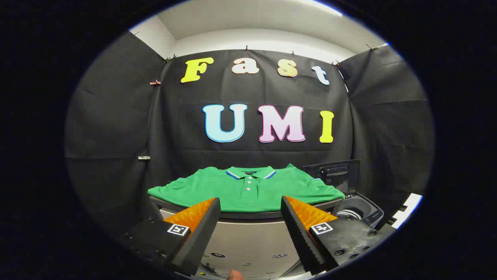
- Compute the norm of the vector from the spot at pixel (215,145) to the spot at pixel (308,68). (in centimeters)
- 116.4 centimetres
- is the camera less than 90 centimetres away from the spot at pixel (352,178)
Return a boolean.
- true
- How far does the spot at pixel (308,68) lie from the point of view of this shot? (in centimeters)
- 95.1 centimetres
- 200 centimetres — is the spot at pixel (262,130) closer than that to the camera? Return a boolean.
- true
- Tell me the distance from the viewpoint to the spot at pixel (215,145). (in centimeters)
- 88.5 centimetres
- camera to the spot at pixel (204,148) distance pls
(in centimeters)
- 87.8 centimetres
